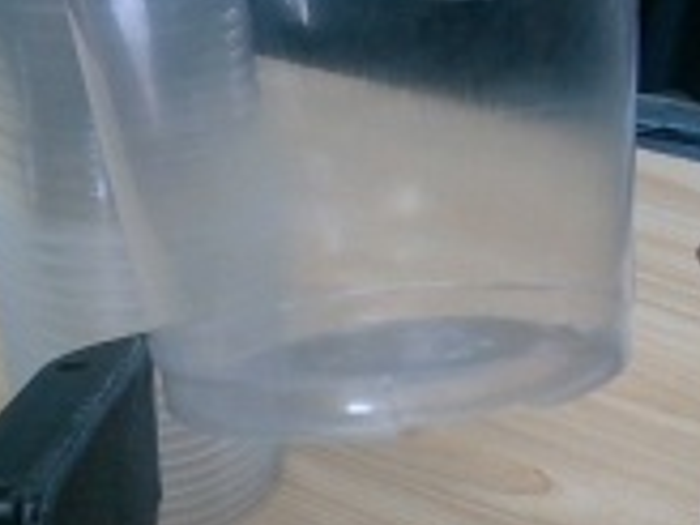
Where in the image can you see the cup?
(360, 108)

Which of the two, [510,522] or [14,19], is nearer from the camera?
[14,19]

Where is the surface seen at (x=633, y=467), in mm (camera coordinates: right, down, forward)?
(83, 60, 267)

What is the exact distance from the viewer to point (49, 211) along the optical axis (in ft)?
0.619

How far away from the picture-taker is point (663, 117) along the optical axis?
2.093 meters

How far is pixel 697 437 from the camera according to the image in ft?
0.915

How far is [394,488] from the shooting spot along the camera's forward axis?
0.839ft

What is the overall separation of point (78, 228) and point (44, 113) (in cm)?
2.3

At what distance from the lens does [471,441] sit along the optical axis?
0.275m

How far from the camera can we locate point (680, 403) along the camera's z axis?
294 mm

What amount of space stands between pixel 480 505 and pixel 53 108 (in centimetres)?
15.1

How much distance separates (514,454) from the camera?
0.270 meters

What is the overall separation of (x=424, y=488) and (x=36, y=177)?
0.442ft

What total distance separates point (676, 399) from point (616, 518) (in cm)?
6.3

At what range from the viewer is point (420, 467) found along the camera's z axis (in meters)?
0.264

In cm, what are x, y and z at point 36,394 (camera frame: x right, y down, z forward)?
(-3.0, 1.3, 8.7)
